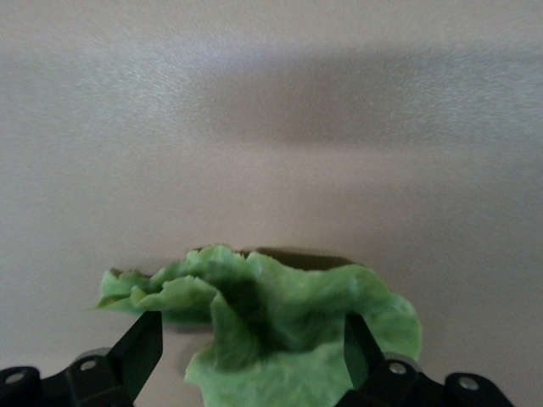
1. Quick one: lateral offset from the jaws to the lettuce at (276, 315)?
Right by 1.1 cm
